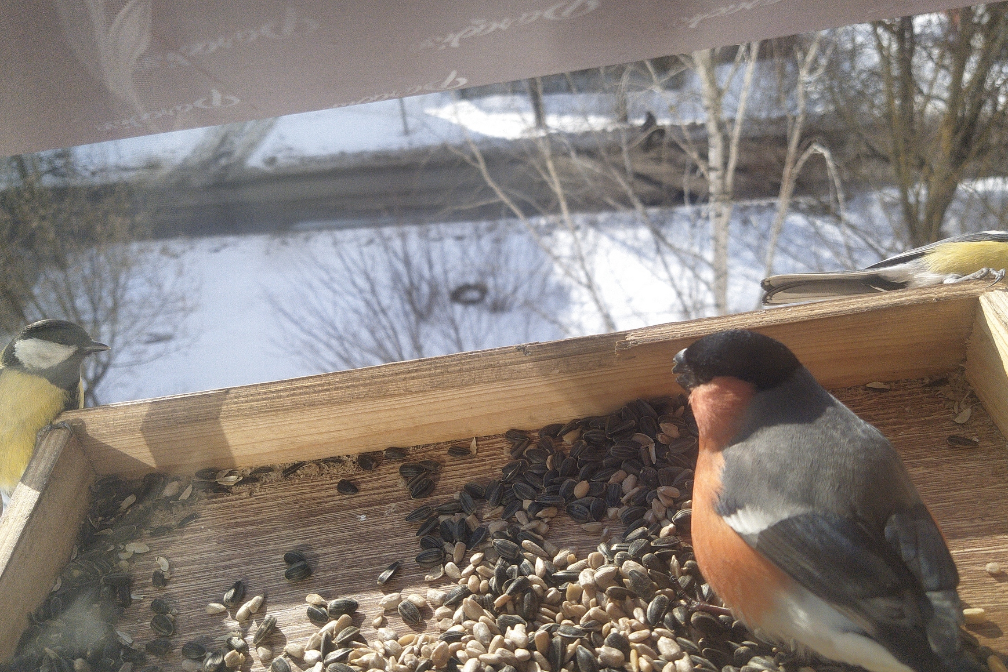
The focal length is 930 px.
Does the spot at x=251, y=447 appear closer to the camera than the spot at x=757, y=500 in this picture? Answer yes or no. no
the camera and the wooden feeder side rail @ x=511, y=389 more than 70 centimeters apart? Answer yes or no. no
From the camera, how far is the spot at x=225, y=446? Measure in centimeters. roughly 32.8 centimeters
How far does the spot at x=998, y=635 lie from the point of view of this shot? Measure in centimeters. roughly 25.2 centimeters
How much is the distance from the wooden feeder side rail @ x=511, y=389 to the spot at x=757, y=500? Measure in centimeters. roughly 10.5 centimeters
